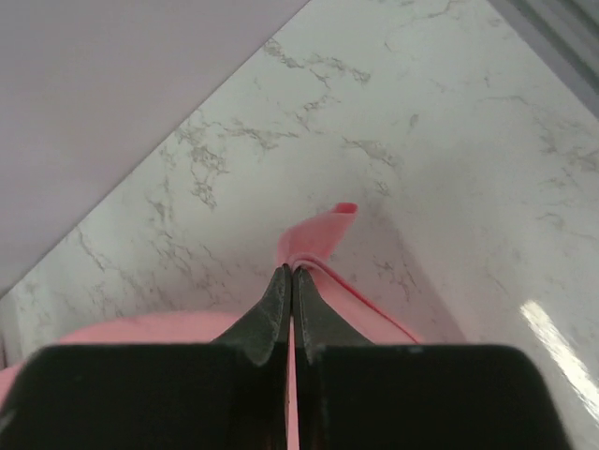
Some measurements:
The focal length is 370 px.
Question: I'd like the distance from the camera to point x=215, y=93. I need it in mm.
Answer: It's roughly 480 millimeters from the lens.

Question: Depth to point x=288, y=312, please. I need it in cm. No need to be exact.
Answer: The camera is 10 centimeters from point x=288, y=312.

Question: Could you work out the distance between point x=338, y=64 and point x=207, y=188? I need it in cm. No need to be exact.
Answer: Around 22 centimeters.

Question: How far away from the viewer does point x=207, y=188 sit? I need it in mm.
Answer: About 475 millimeters.

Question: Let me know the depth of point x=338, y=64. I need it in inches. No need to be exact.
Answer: Its depth is about 16 inches.

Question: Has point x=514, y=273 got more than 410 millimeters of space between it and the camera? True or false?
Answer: False

